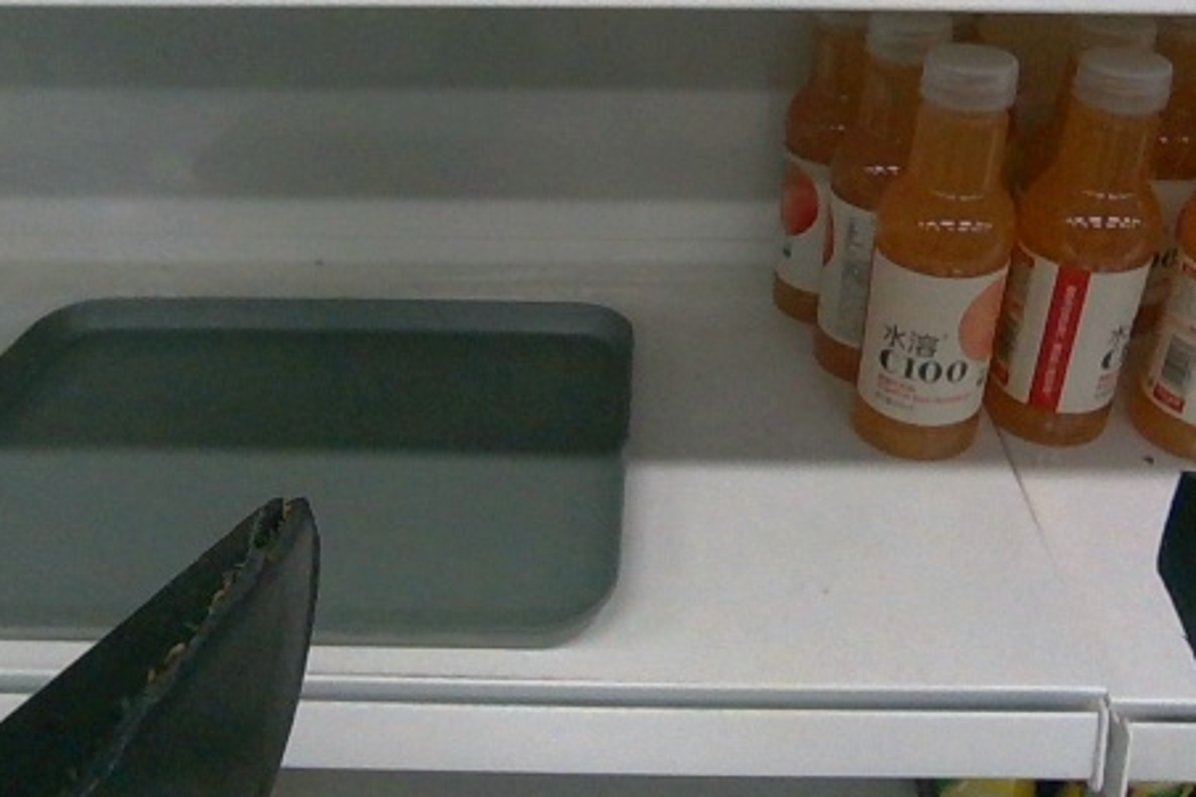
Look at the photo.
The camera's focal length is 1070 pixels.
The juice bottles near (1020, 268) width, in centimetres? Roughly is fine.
roughly 6 cm
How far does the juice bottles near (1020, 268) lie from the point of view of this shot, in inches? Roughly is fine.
roughly 20 in
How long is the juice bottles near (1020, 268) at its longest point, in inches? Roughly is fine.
roughly 8 in
